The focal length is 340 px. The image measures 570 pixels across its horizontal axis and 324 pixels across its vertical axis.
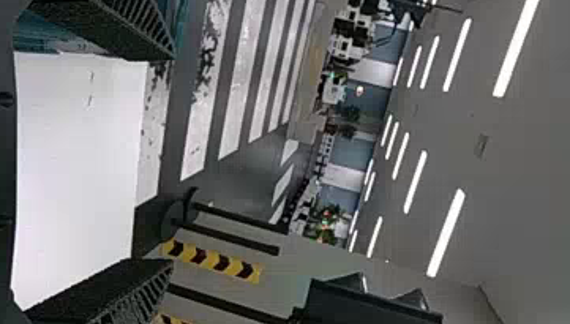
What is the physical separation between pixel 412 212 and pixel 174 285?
5.003 m

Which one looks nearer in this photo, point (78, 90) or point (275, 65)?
point (78, 90)

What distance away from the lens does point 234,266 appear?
2.634 m

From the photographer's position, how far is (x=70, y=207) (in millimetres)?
571

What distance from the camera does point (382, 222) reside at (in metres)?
8.255

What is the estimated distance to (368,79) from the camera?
14149 mm

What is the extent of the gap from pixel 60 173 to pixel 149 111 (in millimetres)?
1624

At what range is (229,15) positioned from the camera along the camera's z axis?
276.7cm

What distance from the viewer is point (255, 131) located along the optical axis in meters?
4.451

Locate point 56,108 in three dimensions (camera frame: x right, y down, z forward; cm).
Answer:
(-31.8, -7.5, 49.2)

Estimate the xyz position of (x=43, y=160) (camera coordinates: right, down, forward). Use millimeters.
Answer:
(-337, -2, 495)

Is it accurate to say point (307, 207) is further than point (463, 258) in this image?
Yes

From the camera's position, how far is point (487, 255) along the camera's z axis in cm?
306.7

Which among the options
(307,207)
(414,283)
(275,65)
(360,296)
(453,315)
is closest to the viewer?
(360,296)

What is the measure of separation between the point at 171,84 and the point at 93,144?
1736mm

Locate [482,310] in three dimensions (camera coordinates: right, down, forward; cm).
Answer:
(160.2, 120.6, 268.0)

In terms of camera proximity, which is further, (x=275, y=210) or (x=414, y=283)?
(x=275, y=210)

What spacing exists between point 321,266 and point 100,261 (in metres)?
2.380

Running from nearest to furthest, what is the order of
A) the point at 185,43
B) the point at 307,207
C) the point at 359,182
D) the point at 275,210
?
the point at 185,43
the point at 275,210
the point at 307,207
the point at 359,182

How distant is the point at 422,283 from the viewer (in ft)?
9.523

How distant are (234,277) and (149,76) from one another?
1.573m

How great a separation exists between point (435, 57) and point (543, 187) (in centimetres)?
594.0

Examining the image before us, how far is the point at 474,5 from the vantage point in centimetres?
554.7
